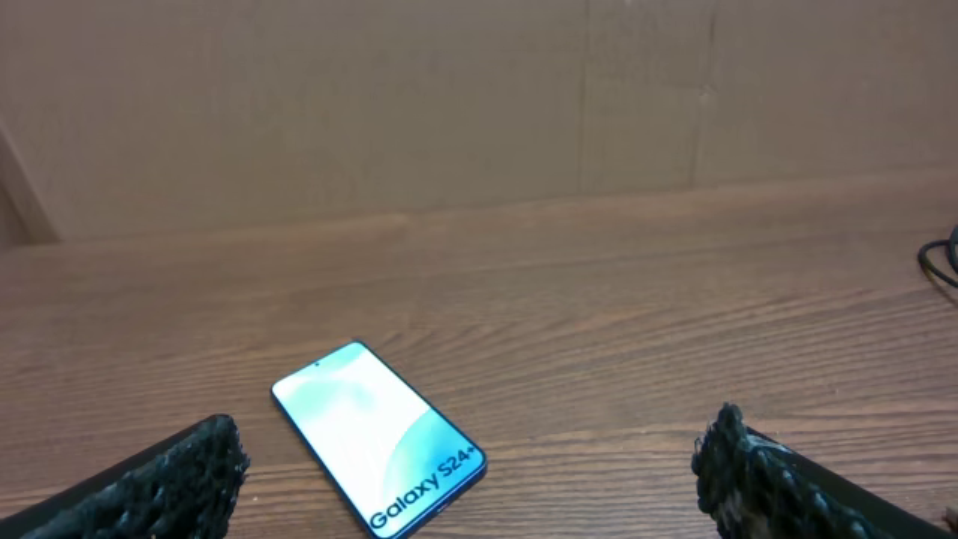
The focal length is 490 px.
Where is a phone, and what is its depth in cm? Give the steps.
Position in the image: (400, 458)
Opposite edges: (326, 471), (423, 398)
Span in the image = √((423 − 326)² + (471 − 398)²) = 121 px
Actual span ≈ 7.3 cm
Distance from the camera = focal length × actual span / span in the image = 490 × 7.3 / 121 = 29.6 cm
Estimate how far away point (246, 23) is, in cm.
49.8
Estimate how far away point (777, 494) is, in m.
0.075
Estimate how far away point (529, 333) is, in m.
0.390
